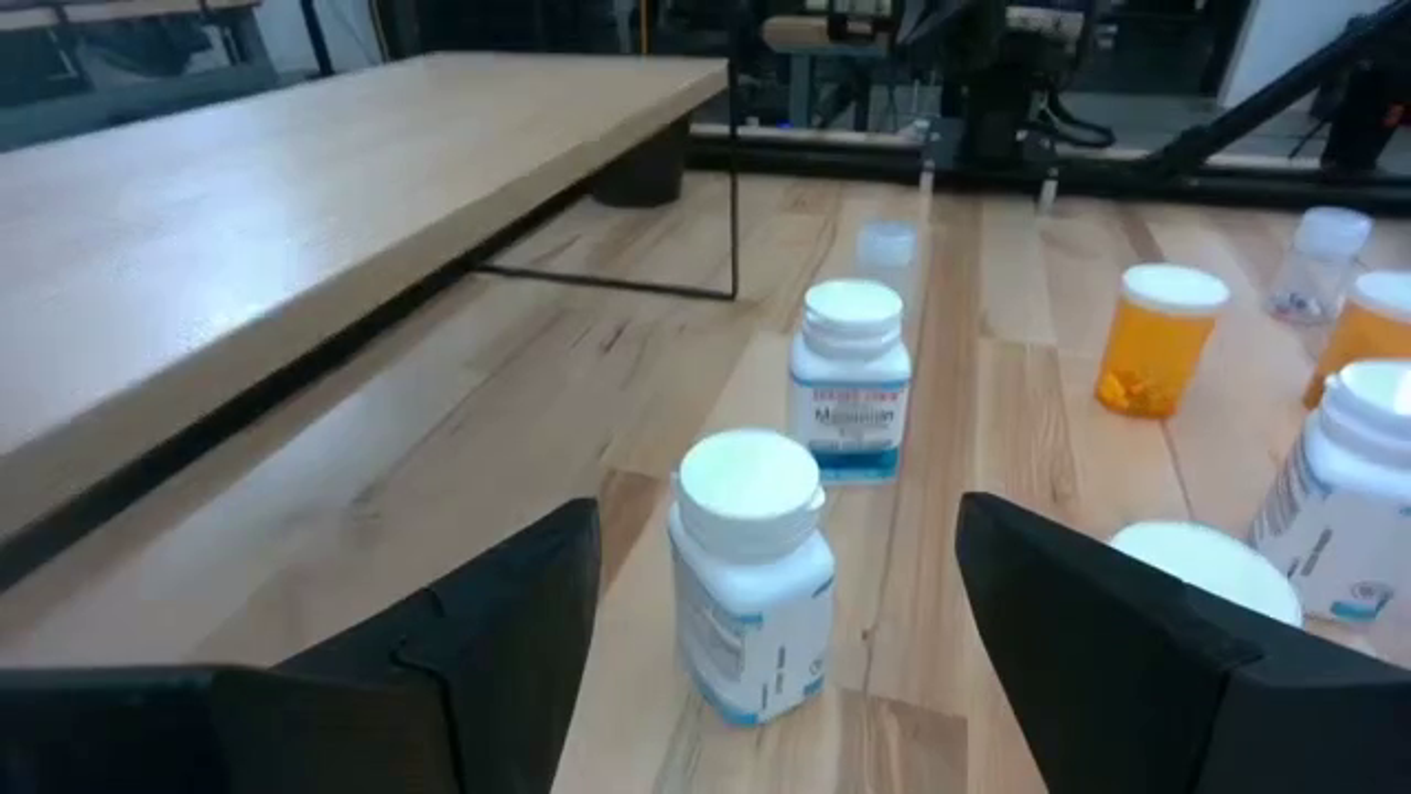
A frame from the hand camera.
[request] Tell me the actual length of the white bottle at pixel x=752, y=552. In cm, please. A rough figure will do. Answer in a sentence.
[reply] My estimate is 9 cm.
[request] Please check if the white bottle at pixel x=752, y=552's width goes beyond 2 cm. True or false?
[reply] true
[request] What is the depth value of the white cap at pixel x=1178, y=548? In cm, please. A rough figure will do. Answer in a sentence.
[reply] The white cap at pixel x=1178, y=548 sits about 20 cm away.
